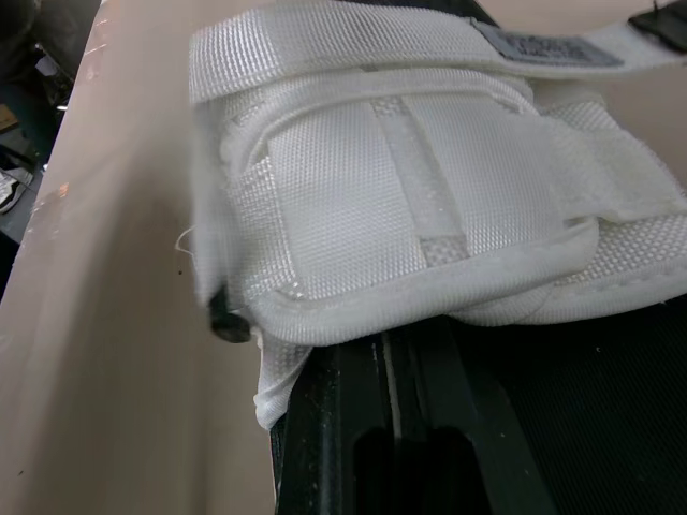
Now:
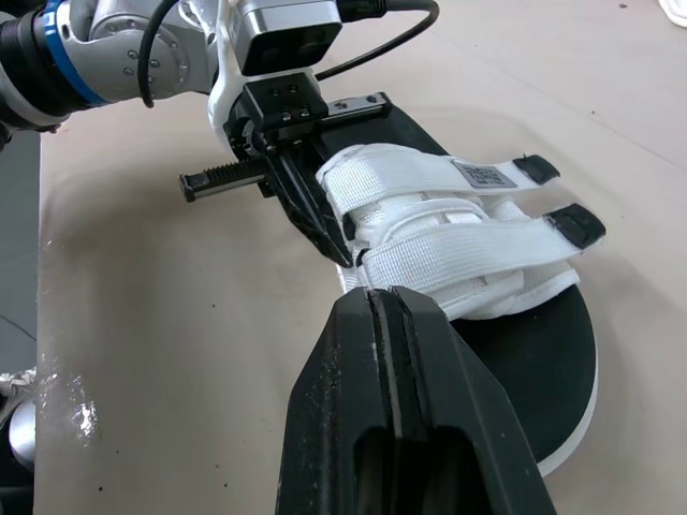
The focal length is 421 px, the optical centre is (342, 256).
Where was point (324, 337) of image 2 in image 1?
on the gripper
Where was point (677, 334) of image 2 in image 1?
out of view
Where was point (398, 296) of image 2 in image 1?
on the gripper
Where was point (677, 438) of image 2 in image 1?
out of view
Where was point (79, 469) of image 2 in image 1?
[21, 455]
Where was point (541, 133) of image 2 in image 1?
out of view
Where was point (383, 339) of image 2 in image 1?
on the gripper
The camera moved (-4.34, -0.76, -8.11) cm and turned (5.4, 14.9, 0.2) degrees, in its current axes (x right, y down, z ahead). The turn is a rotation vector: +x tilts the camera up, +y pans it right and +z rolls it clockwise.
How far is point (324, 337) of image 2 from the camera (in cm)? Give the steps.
Match in image 1: it moves with the camera, so can't triangulate
Depth ≈ 7.5 cm
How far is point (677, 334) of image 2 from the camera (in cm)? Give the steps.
Match in image 1: out of view, so can't triangulate
Depth ≈ 22.2 cm
